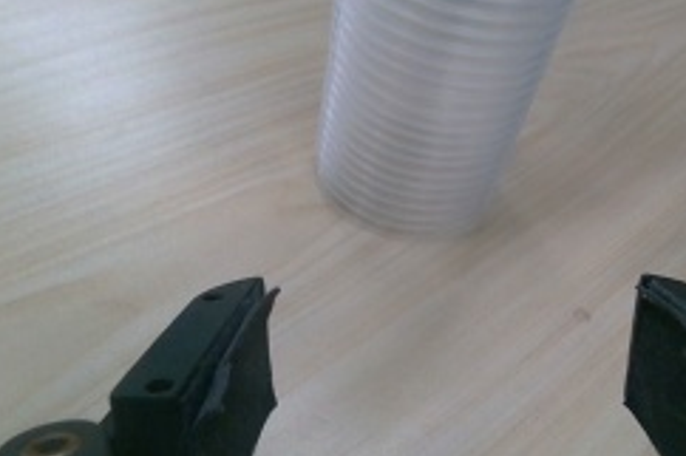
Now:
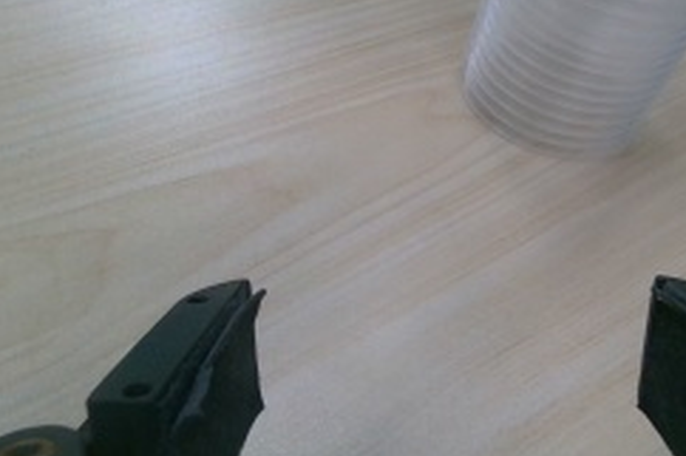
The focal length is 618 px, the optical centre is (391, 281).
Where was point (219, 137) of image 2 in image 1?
[61, 249]
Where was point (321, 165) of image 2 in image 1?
[168, 270]
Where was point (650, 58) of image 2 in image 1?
[479, 147]
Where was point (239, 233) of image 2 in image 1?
[77, 351]
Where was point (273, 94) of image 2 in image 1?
[121, 198]
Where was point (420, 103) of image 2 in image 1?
[275, 195]
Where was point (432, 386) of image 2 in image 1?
out of view
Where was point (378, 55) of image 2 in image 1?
[233, 148]
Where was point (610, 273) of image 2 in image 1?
[460, 355]
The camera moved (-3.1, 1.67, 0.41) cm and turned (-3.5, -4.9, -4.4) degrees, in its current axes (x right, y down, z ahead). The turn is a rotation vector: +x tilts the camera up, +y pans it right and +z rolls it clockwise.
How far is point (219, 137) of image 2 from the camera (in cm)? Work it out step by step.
Same point in image 1: (61, 249)
Lens distortion: small
Corrected for the turn = (61, 249) rotated by (3.5, 4.9, 4.4) degrees = (129, 191)
Parallax in x = 129 - 219 = -90 px
Pixels from centre = 129 - 391 = -262 px
Depth = (focal length * move right - pixels from centre * move ahead) / parallax = (618 * (-3.1) - (-262) * 0.41) / (-90) = (-1915.8 - (-107.42)) / (-90) = -1808.38 / (-90) = 20.1 cm
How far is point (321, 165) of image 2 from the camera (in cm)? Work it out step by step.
Same point in image 1: (168, 270)
Lens distortion: small
Corrected for the turn = (168, 270) rotated by (3.5, 4.9, 4.4) degrees = (228, 218)
Parallax in x = 228 - 321 = -93 px
Pixels from centre = 228 - 391 = -163 px
Depth = (focal length * move right - pixels from centre * move ahead) / parallax = (618 * (-3.1) - (-163) * 0.41) / (-93) = (-1915.8 - (-66.83)) / (-93) = -1848.97 / (-93) = 19.9 cm
